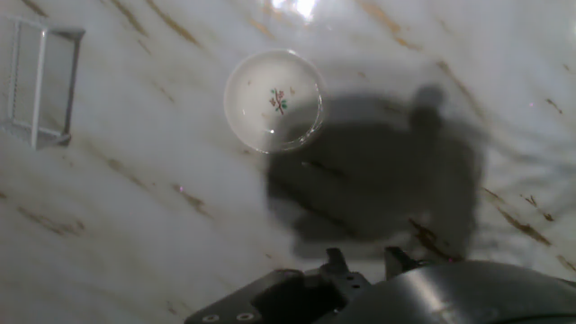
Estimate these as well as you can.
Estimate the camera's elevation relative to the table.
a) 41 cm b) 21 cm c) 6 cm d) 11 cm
a
